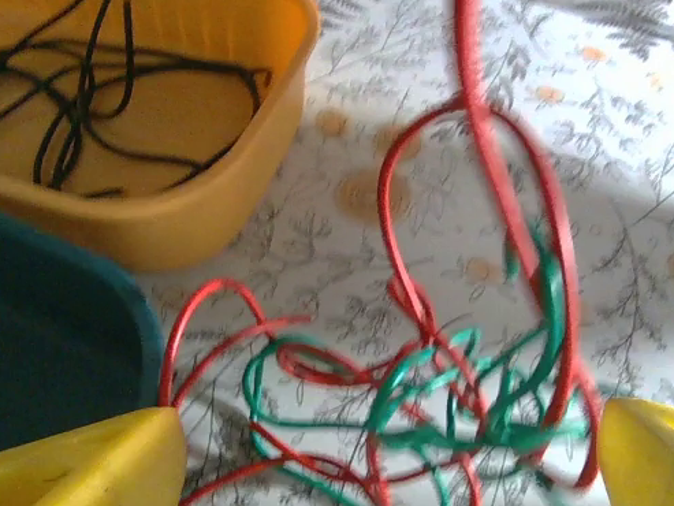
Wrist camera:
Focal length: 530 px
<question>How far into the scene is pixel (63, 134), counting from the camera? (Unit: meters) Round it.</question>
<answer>0.29 m</answer>
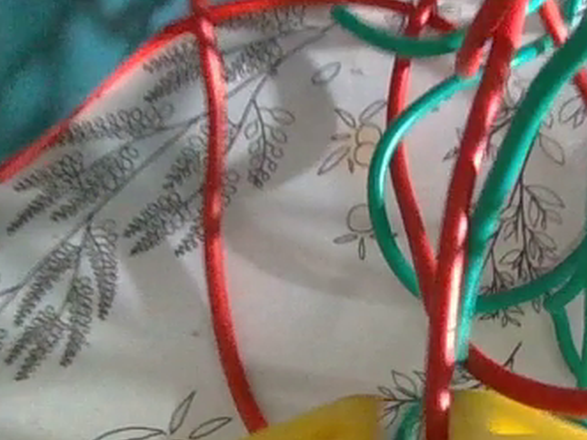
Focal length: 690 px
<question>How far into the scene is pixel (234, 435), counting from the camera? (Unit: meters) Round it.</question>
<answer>0.12 m</answer>
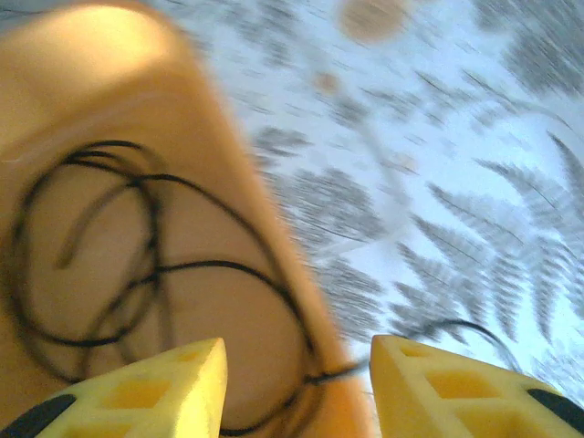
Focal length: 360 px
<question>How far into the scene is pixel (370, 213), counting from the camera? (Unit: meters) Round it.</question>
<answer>0.20 m</answer>
